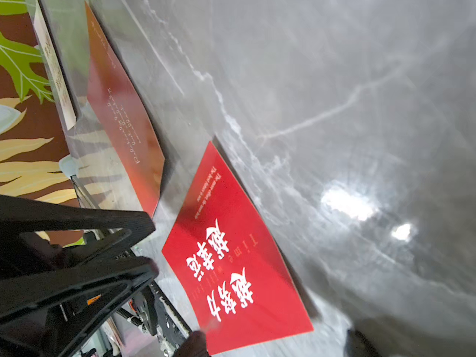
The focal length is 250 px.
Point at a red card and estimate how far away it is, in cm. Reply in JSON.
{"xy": [220, 252], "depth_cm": 15.0}
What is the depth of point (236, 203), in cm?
12.5
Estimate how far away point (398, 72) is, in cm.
6.2
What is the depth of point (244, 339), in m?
0.159
